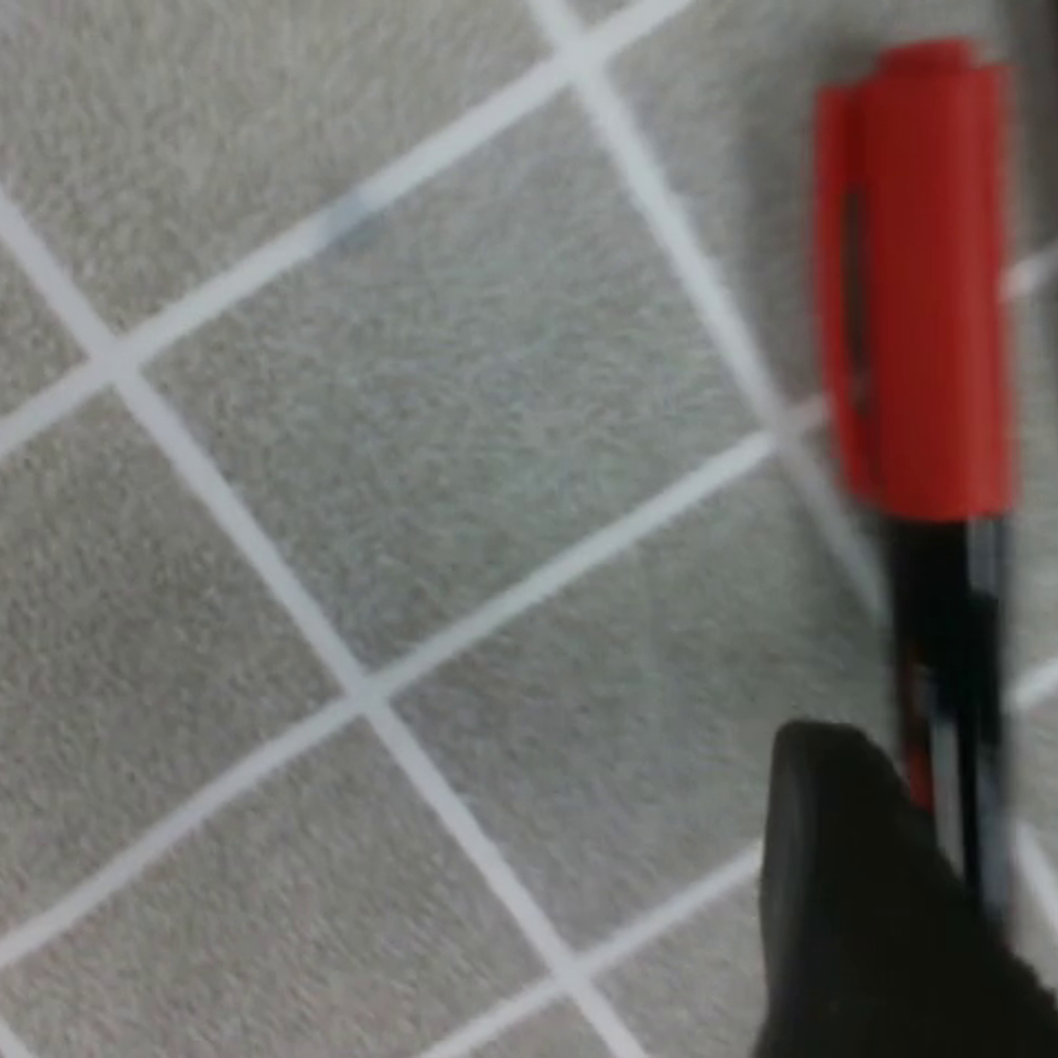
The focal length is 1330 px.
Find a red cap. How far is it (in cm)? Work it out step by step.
Location: (907, 137)
Edge pixels: (905, 46), (919, 520)
Apparent size = √((919 - 905)² + (520 - 46)²) = 474 px
True size ≈ 4.0 cm
Distance = focal length · true size / apparent size = 1330 · 4.0 / 474 = 11.2 cm
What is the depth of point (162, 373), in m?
0.117
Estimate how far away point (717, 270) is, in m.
0.122
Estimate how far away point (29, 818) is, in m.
0.126
